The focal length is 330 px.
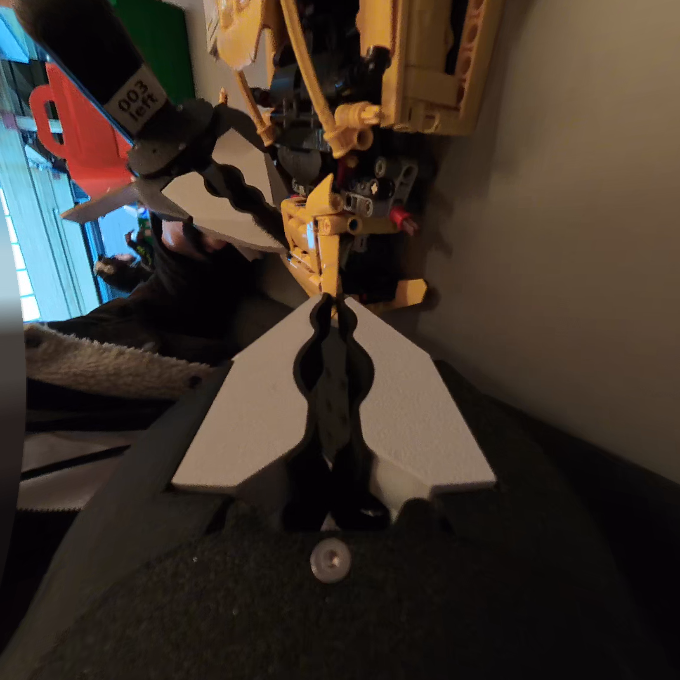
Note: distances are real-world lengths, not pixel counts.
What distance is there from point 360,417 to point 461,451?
23 mm

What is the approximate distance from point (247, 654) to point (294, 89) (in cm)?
17.9

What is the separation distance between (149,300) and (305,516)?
0.349 m

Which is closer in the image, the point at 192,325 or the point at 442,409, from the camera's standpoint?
the point at 442,409

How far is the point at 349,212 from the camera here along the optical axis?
5.52 inches

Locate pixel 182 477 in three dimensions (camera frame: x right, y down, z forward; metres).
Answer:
(-0.031, 0.027, 0.066)

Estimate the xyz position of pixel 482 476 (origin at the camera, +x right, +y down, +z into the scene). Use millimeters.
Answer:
(28, 27, 66)

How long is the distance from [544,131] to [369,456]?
106 mm

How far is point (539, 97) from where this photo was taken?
97 millimetres

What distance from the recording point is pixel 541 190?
4.02 inches

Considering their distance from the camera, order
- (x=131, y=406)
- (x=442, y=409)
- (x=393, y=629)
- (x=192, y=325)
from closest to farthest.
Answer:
(x=393, y=629) → (x=442, y=409) → (x=131, y=406) → (x=192, y=325)

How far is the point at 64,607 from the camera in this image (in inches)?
1.92

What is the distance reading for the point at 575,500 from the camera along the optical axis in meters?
0.062

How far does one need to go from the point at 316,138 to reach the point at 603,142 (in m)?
0.097

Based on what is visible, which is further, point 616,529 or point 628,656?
point 616,529

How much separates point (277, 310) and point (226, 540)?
28.4 cm

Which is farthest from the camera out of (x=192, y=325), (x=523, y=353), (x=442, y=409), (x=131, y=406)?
(x=192, y=325)

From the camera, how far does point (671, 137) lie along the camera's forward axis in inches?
2.97

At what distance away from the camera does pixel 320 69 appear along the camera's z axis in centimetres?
11.9

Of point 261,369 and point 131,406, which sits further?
point 131,406

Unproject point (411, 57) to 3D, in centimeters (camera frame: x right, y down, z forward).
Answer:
(2.1, -8.6, 9.8)

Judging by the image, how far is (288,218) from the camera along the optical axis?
0.574 ft

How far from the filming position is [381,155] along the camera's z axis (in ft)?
0.420
